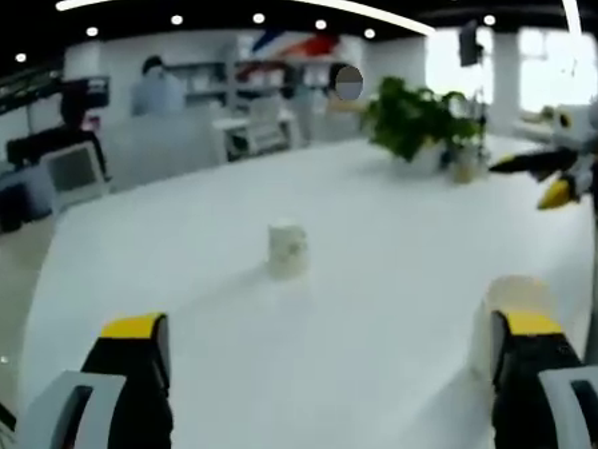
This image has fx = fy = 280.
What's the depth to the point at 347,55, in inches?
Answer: About 222.7 in
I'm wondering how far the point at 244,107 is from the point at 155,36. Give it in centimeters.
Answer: About 224.3 cm
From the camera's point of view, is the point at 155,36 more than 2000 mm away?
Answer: Yes
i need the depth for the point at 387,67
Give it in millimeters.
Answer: About 5553 mm
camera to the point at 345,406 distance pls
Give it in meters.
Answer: About 0.227 m
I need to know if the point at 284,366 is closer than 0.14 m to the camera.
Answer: No
